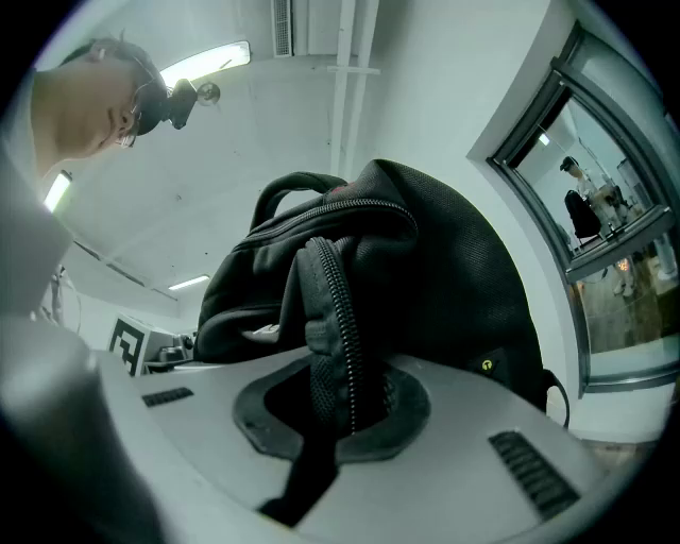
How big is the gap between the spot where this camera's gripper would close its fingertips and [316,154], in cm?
252.3

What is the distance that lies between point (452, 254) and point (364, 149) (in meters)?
2.24

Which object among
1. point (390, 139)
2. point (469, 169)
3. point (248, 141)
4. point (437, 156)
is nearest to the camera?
point (469, 169)

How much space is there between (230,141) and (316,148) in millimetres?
1112

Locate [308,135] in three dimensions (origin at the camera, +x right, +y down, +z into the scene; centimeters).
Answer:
(-40.6, -171.0, 168.4)

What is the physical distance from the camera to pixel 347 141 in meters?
1.42

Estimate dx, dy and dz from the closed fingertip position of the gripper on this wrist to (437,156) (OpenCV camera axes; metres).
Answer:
(0.681, -0.836, 0.775)

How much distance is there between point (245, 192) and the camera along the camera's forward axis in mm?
2137

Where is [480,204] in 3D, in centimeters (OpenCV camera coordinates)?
(81.6, -37.5, 71.8)

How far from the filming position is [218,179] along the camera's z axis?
1.73 meters

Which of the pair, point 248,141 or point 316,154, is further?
point 316,154

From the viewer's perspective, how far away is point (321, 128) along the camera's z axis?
1638mm

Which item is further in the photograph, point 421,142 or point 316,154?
point 316,154

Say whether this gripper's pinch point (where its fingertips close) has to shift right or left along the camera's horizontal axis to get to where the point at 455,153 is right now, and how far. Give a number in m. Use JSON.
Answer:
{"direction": "right", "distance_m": 0.720}

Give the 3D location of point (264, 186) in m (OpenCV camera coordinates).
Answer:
(-1.168, -1.264, 2.161)

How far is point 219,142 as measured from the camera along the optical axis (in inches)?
52.53

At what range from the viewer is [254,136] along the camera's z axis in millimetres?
1460

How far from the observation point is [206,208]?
2.05 metres

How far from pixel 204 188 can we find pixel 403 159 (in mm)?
2563

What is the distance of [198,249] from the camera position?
272.2cm

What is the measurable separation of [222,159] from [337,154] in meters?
1.48

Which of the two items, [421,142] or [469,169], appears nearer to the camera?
[469,169]

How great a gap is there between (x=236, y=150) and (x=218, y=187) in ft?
2.13

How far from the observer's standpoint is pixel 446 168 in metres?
0.85

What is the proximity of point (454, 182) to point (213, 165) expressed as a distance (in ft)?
8.54

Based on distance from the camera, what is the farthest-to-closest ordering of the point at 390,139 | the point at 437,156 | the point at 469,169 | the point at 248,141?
the point at 248,141 → the point at 390,139 → the point at 437,156 → the point at 469,169
